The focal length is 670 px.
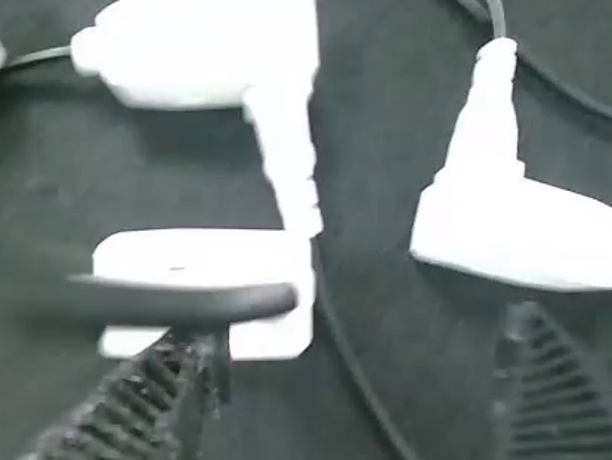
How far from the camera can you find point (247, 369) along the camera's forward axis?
0.178 metres

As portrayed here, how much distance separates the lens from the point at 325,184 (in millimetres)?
188

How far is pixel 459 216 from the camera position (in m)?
0.170

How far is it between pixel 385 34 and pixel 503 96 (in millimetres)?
42

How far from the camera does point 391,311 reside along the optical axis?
0.186 metres

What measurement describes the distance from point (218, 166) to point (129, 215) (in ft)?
0.089

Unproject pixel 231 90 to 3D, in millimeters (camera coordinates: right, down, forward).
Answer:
(-18, -34, 166)

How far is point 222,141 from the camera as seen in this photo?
185 millimetres

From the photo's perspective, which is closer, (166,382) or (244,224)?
(166,382)

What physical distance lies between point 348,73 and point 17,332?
11.4 cm

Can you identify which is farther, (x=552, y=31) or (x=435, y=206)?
(x=552, y=31)

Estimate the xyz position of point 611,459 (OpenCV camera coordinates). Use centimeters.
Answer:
(3.9, 3.0, 8.8)

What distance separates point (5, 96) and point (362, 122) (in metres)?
0.097

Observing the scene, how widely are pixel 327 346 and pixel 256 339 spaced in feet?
0.157

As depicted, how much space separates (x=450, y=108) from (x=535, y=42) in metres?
0.035

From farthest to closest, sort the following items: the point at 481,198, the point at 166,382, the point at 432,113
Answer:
the point at 432,113
the point at 481,198
the point at 166,382

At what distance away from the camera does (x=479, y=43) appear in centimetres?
20.2

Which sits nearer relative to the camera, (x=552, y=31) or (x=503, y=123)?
(x=503, y=123)

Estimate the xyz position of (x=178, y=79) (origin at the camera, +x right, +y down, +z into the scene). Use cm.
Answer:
(-3.1, -3.7, 16.3)

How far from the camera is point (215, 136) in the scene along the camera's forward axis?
18.5 cm

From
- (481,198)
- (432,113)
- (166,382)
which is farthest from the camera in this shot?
(432,113)

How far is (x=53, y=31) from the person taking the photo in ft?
0.597

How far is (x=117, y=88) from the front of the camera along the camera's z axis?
0.548 ft
